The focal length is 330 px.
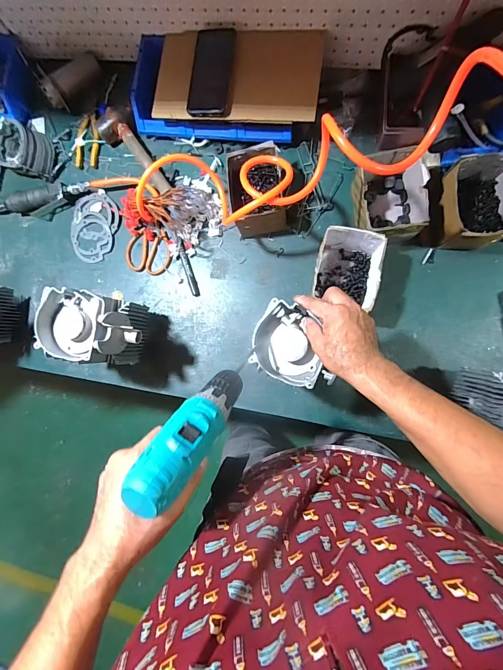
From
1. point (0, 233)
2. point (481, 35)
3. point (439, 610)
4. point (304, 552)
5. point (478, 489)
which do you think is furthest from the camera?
point (0, 233)

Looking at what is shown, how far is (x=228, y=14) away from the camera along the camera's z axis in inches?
24.76

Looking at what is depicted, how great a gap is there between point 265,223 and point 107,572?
0.557 meters

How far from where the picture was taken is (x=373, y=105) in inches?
27.66

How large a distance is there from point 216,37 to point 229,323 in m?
0.557

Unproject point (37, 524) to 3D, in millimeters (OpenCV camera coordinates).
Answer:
(-950, 842, 1475)

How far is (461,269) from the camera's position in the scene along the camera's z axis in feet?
2.169

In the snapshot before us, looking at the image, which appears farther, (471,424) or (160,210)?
(160,210)

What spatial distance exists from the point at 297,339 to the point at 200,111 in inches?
19.23

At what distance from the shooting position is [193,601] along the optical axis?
0.246m

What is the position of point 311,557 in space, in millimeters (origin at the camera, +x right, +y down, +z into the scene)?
(44, 165, 246)

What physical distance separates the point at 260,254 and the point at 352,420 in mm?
391

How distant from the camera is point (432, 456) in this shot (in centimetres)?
36.1

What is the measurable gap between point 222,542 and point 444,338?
568 millimetres

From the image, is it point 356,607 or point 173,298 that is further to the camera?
point 173,298

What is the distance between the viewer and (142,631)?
24.5 cm

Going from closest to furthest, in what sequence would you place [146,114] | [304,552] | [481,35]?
[304,552], [481,35], [146,114]

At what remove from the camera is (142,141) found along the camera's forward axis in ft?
2.488

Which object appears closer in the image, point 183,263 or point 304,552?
point 304,552

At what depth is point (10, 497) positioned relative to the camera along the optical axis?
4.993 feet

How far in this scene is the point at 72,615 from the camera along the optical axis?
268mm

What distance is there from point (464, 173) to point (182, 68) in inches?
22.80

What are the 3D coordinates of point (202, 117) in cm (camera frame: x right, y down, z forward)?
(-9.7, -42.5, 65.1)
